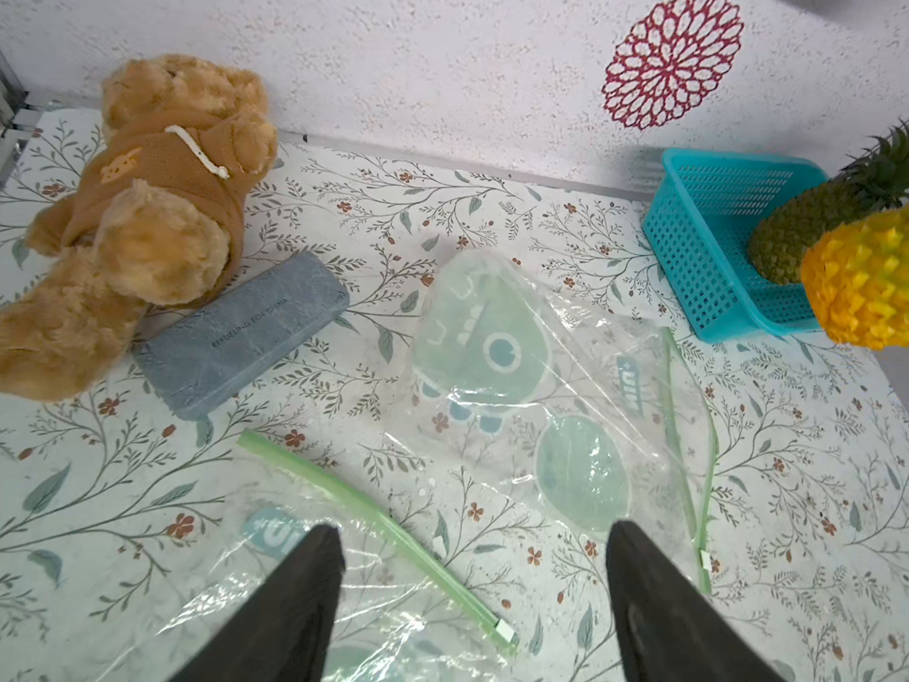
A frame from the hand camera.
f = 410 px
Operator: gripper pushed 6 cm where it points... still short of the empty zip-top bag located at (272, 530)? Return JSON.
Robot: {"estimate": true}
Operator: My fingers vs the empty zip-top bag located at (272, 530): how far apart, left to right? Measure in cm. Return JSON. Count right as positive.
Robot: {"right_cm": -16.2}
